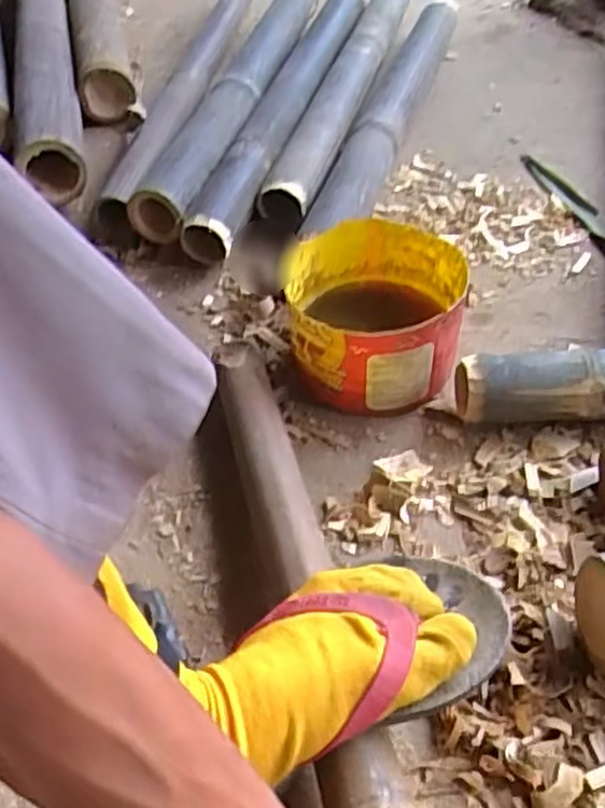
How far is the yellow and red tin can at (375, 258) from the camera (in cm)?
67.6
